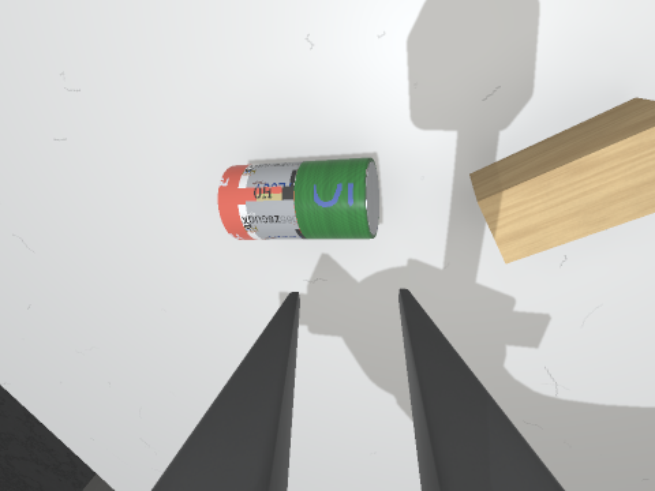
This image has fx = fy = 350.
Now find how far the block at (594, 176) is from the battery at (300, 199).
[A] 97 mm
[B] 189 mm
A

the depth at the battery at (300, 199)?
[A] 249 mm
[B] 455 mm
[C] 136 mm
C

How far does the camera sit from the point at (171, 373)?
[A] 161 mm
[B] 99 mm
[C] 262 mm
C

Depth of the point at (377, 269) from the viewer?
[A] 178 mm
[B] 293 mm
A

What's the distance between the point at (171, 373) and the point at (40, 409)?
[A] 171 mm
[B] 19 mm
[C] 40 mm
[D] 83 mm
A

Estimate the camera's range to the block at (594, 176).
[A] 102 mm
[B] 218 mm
A

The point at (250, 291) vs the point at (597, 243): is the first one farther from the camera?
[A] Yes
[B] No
A

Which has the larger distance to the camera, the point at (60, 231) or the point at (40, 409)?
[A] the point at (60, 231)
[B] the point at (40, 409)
B

